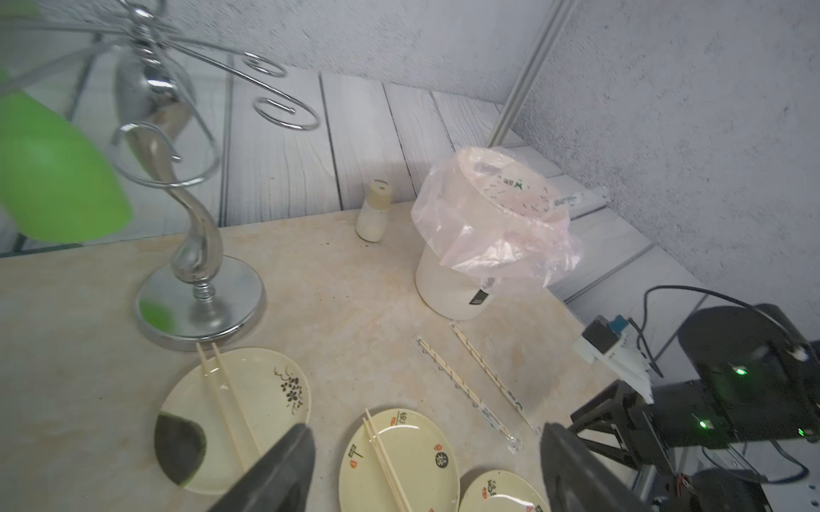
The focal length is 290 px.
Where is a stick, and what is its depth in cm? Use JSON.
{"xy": [491, 417], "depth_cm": 44.9}
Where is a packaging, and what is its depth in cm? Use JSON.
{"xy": [491, 222], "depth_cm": 38.4}
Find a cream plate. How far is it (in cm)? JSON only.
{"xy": [420, 450], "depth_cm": 37.8}
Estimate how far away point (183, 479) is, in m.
0.28
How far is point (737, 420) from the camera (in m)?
0.25
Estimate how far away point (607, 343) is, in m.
0.32
